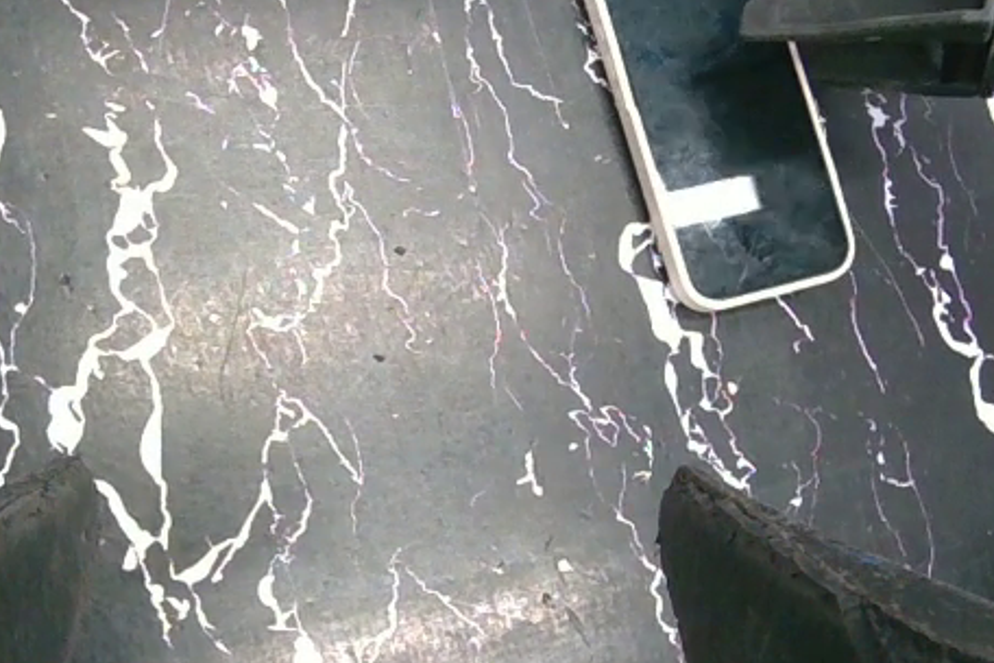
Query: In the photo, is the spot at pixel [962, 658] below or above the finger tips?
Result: The spot at pixel [962, 658] appears below the finger tips in the photo.
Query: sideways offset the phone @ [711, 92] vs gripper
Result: Maybe 12.7 centimeters to the right.
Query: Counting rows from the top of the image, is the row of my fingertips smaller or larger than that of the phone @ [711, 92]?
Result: The row number is larger for the fingertips.
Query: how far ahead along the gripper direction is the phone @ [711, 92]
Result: It's 23.6 centimeters.
